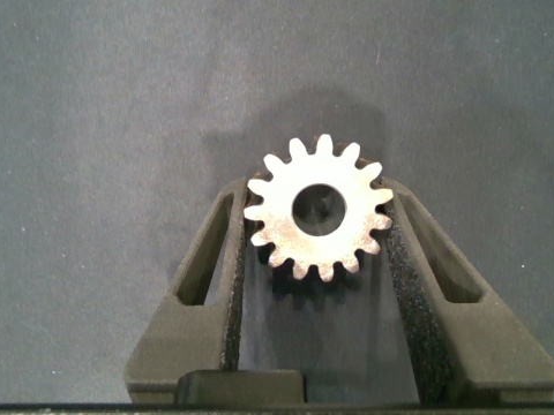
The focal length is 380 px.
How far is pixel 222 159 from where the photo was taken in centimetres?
12.6

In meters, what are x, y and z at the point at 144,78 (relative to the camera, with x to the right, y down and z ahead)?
(-0.043, -0.042, 0.122)

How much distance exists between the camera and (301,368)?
0.458 ft

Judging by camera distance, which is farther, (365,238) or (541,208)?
(541,208)

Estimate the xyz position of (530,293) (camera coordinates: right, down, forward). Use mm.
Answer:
(91, 31, 134)

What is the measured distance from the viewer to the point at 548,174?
0.414 ft

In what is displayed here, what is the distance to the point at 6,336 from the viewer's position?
5.45 inches

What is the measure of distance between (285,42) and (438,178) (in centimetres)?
6.8

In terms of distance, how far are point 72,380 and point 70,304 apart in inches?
1.22

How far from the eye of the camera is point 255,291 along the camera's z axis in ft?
0.44

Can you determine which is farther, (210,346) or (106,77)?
(106,77)

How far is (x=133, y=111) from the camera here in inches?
4.89

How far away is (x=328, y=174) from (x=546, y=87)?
3.21 inches

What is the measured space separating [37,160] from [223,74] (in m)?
0.07

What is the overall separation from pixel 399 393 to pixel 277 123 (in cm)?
11.0

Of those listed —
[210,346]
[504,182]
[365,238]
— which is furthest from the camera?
[504,182]

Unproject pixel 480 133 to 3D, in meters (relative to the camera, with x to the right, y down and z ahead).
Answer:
(0.068, -0.025, 0.124)

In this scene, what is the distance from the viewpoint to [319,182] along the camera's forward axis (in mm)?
105

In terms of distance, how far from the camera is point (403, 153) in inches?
4.93

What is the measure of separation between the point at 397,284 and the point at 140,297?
0.294 feet

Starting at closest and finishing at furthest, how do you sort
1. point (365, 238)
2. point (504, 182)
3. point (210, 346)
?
1. point (210, 346)
2. point (365, 238)
3. point (504, 182)

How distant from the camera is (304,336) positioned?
0.450ft
